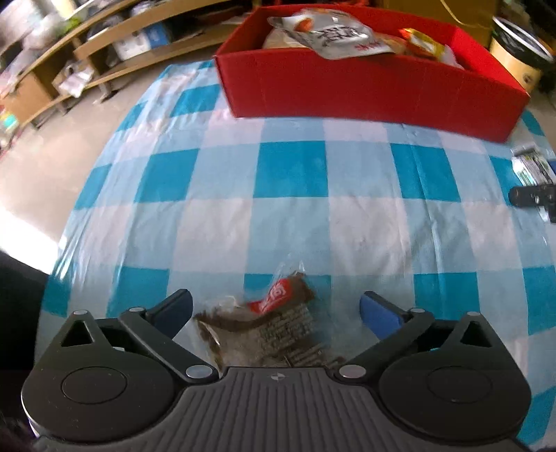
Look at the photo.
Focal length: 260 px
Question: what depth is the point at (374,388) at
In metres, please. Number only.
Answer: 0.054

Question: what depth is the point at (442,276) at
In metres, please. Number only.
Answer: 0.148

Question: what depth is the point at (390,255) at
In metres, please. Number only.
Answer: 0.159

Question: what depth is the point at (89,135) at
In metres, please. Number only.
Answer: 0.764

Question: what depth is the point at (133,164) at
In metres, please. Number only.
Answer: 0.227

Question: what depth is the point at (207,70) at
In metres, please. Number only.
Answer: 0.293

